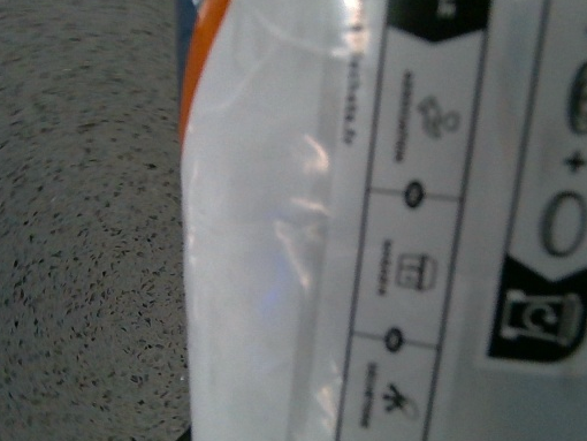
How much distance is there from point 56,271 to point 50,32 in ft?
0.33

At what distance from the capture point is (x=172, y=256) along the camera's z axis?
0.607 feet

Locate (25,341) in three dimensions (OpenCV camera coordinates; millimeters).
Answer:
(-97, 44, 170)

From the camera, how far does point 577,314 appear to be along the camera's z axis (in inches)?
1.79

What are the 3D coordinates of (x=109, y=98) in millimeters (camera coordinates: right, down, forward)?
(-76, -50, 194)

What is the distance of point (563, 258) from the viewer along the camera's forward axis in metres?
0.04

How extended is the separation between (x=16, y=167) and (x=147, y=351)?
8.8 cm

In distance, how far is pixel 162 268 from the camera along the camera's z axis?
183 mm

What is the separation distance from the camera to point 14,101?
0.19m

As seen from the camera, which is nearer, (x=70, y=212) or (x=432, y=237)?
(x=432, y=237)

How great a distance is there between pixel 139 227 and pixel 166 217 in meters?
0.01

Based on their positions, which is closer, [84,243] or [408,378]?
[408,378]

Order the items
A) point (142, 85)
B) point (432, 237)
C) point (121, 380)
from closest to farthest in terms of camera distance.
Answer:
point (432, 237) → point (121, 380) → point (142, 85)

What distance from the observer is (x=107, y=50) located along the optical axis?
0.652ft

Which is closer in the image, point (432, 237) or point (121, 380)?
point (432, 237)

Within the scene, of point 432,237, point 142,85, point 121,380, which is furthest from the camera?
point 142,85

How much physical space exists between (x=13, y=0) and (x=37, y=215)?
9.3cm

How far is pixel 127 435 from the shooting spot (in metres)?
0.17

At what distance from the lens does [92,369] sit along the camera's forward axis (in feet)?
0.56

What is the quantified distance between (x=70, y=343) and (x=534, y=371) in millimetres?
168

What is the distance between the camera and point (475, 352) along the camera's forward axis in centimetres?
4.8

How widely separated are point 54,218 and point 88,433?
0.267 ft

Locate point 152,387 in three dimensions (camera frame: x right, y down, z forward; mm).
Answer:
(-53, 63, 174)
